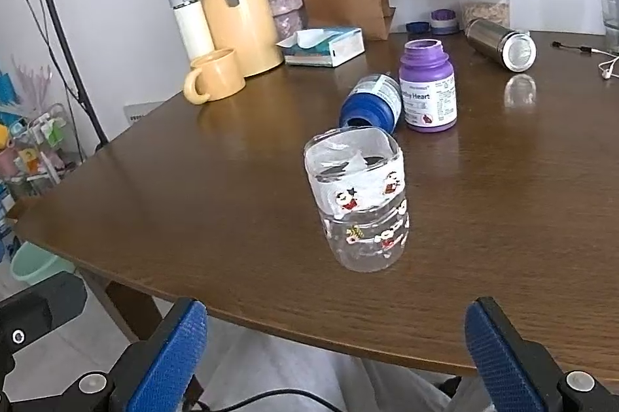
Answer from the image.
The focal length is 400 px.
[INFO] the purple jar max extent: 11 cm.
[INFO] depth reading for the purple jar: 42 cm.
